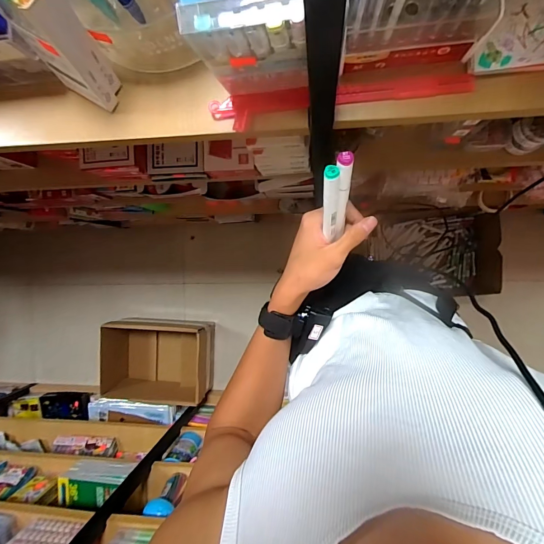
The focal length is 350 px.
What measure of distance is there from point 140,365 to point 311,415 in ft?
4.401

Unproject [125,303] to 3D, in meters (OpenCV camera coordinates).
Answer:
(-0.680, 0.148, 1.632)

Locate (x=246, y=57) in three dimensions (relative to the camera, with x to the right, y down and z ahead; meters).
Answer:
(-0.024, -0.195, 0.318)

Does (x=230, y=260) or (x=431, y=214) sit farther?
(x=230, y=260)

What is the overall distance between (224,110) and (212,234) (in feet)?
3.585

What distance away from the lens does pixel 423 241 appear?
4.619 ft

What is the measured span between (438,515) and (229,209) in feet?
3.808

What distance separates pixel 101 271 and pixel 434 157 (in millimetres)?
1506

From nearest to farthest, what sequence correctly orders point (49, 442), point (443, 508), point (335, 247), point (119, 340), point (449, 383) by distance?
1. point (443, 508)
2. point (449, 383)
3. point (335, 247)
4. point (49, 442)
5. point (119, 340)

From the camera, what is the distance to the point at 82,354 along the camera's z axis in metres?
1.665

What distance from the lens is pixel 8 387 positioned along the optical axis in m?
1.415

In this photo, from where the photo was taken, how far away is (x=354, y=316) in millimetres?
477

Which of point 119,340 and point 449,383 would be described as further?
point 119,340

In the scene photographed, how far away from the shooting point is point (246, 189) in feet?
2.928

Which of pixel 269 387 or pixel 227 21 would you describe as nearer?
pixel 227 21

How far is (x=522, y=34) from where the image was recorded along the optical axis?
1.214 feet

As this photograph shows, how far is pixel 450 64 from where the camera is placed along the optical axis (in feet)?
1.281

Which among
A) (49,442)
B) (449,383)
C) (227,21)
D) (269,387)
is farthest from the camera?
(49,442)

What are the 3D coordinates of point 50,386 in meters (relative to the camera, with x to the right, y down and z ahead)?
(-0.942, 0.489, 1.491)

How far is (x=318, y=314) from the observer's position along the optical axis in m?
0.449

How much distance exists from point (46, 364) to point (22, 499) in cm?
83.2

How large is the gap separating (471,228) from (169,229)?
121.7 centimetres

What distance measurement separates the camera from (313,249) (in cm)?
40.9
